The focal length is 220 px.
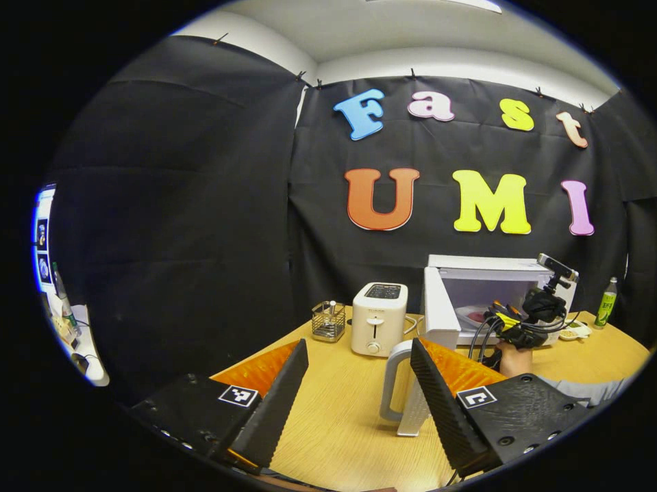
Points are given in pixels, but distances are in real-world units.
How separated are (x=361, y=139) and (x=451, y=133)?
0.411m

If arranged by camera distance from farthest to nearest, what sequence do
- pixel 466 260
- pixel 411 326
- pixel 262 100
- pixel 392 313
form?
pixel 262 100, pixel 411 326, pixel 466 260, pixel 392 313

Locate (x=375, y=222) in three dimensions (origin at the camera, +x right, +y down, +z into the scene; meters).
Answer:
(0.182, -0.105, 0.843)

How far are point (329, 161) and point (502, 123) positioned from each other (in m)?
0.862

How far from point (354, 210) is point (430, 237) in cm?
32.6

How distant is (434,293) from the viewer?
24.3 centimetres

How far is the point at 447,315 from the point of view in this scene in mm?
170

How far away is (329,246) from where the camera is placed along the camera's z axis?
0.903 meters

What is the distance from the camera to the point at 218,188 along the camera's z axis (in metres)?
0.698

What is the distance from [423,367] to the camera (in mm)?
105

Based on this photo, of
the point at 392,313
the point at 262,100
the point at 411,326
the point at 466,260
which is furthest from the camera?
the point at 262,100

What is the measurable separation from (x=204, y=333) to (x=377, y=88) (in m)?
1.467

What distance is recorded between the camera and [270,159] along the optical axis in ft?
2.747

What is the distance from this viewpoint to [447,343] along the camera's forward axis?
143 mm

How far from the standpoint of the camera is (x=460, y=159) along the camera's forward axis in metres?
0.719

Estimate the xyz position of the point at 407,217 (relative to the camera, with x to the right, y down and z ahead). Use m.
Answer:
(0.303, -0.125, 0.798)

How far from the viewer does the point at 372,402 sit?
27.2 centimetres

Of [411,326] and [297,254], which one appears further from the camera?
[297,254]

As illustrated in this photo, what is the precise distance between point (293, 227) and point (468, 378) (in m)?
0.906

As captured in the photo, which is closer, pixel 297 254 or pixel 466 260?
pixel 466 260

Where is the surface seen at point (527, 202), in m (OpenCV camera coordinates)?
(0.778, -0.207, 0.591)

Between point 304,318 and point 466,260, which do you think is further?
point 304,318

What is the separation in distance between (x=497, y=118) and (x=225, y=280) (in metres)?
1.406
